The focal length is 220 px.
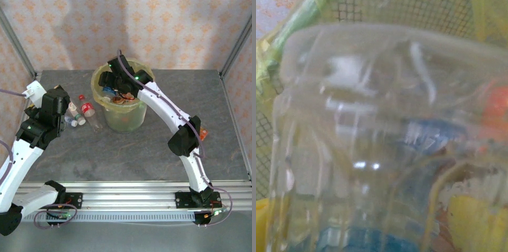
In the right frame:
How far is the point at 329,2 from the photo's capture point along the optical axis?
0.276 ft

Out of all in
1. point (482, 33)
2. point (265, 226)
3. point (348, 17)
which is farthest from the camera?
point (482, 33)

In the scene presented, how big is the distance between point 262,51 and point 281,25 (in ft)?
0.044

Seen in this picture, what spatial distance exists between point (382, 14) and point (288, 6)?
0.438 m

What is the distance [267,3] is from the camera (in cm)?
42.9

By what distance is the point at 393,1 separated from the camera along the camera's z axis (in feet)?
0.304

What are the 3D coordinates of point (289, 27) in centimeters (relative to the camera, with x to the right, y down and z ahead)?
(-3.8, -4.0, 8.6)

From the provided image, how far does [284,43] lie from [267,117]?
3.4 centimetres

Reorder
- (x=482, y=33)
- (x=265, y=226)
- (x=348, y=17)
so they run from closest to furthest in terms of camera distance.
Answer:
(x=265, y=226)
(x=348, y=17)
(x=482, y=33)

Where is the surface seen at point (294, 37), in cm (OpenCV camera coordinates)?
(-3.6, -3.6, 8.6)

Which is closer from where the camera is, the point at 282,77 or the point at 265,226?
the point at 265,226

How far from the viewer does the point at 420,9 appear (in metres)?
0.100

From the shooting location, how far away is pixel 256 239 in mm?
64

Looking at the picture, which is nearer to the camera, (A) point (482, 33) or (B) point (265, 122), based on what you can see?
(B) point (265, 122)

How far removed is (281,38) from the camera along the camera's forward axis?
0.087 meters

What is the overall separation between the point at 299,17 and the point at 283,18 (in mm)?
474

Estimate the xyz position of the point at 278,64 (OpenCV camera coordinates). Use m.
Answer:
(-0.044, -0.026, 0.090)

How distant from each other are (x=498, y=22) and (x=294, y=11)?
3.92 inches

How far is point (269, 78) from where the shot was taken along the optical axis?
0.298 ft

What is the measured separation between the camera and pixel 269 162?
0.349 feet

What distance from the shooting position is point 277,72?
9.1 cm
